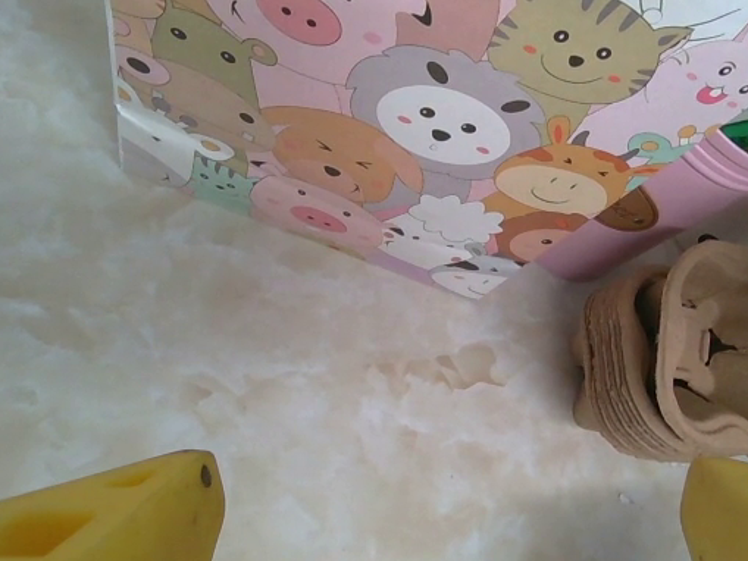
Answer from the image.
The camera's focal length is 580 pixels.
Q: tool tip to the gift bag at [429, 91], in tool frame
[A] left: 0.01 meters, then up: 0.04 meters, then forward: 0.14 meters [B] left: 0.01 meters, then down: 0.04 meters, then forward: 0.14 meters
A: A
